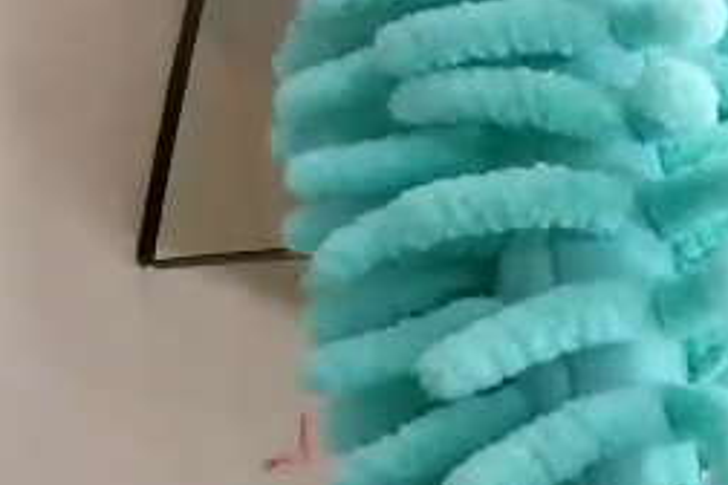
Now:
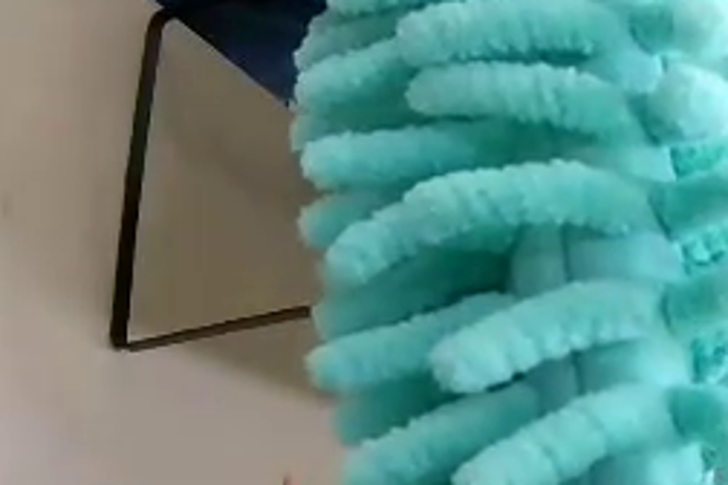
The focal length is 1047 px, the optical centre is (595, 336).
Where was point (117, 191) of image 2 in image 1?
[156, 95]
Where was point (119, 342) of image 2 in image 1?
[147, 258]
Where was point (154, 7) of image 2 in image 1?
out of view
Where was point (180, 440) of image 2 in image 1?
[199, 367]
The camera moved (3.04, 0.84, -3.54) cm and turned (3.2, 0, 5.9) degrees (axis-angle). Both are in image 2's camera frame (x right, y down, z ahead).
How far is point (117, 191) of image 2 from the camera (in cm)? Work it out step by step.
In image 1: (156, 95)
Lens distortion: too large to triangulate
Depth by eye ≈ 52.6 cm
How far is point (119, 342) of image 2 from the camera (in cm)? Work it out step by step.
In image 1: (147, 258)
Lens distortion: too large to triangulate
Depth by eye ≈ 51.2 cm
